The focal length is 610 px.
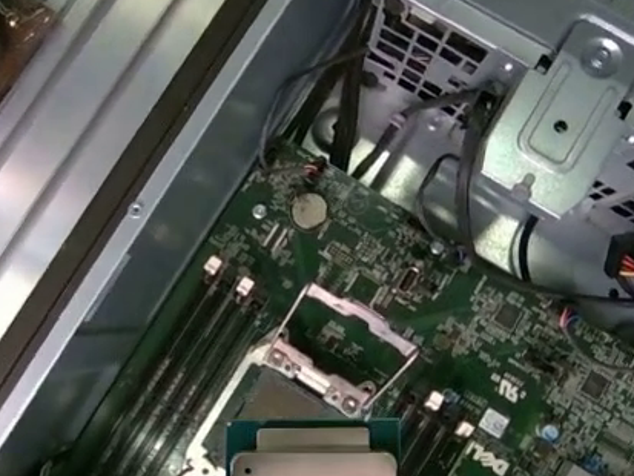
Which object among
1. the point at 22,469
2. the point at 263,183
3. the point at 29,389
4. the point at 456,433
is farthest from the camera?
the point at 263,183

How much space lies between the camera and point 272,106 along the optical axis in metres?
0.310

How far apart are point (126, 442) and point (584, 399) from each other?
9.77 inches

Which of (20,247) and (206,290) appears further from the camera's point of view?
(20,247)

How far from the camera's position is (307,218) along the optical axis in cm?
33.7

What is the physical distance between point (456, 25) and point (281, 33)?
4.02 inches

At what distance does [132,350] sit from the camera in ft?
1.079

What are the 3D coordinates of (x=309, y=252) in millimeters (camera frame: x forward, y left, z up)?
(341, 5, -8)

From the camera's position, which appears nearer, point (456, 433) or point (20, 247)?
point (456, 433)

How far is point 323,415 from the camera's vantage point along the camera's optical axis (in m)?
0.324

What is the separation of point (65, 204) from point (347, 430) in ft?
0.895

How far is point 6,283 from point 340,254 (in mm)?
205

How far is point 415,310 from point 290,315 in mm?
68

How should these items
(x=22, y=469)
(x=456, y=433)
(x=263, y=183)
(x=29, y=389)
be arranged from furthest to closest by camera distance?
(x=263, y=183)
(x=456, y=433)
(x=22, y=469)
(x=29, y=389)

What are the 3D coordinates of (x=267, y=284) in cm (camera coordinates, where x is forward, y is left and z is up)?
(33.7, 2.7, -2.6)

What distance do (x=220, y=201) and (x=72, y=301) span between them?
0.155 meters

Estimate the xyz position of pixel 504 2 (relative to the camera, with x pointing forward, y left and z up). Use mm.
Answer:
(278, -83, 104)

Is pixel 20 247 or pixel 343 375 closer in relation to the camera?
pixel 343 375

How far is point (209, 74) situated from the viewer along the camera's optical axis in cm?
19.7

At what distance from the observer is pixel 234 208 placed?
34.2 centimetres

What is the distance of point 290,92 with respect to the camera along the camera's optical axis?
1.110 ft

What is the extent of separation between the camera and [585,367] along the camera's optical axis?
0.338m

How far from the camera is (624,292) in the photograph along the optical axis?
0.358 m
